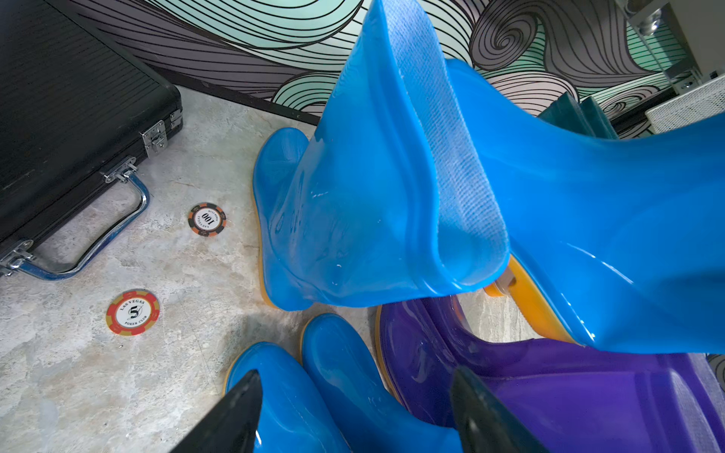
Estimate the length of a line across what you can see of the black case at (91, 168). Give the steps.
Real size ≈ 22.2 cm
Opposite edges: (91, 26), (91, 259)
Apparent size = 259 − 26 = 233 px
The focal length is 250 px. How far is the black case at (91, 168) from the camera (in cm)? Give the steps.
Depth = focal length × real size / apparent size = 250 × 22.2 / 233 = 23.8 cm
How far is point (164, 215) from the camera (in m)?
0.29
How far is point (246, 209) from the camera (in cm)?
33.8
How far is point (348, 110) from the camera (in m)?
0.15
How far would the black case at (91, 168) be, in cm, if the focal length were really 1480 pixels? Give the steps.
Depth = focal length × real size / apparent size = 1480 × 22.2 / 233 = 141.0 cm
